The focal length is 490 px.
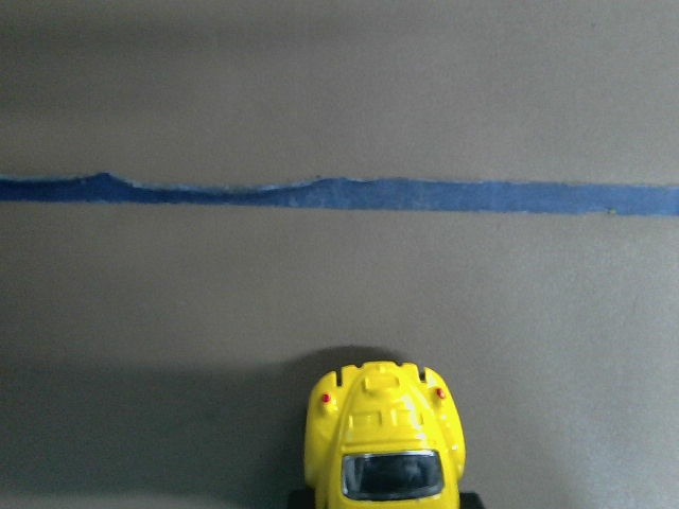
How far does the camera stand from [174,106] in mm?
146

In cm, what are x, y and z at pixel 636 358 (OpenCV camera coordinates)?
(10.1, 3.6, 16.7)

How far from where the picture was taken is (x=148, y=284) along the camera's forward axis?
153mm

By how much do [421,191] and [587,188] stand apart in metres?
0.054

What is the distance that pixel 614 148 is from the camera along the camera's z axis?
0.512ft

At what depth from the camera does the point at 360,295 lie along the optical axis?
15.8 cm

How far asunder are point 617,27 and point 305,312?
132 millimetres

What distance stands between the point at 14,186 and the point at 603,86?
0.183 meters

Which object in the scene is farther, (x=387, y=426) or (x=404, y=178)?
(x=404, y=178)

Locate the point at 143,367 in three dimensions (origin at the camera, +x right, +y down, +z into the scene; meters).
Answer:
(-0.063, 0.037, 0.157)

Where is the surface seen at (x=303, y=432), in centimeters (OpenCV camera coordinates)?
(-1.2, 6.0, 16.3)

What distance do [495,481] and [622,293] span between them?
78 millimetres

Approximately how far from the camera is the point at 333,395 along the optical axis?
141 mm

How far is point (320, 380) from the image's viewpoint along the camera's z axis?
0.147 meters

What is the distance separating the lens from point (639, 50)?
152 mm

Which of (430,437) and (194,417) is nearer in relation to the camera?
(430,437)

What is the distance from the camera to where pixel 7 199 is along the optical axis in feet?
0.481

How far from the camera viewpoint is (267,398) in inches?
6.33

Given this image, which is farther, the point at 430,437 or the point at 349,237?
the point at 349,237

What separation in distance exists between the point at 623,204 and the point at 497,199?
42 mm

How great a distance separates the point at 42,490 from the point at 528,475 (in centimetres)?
16.4
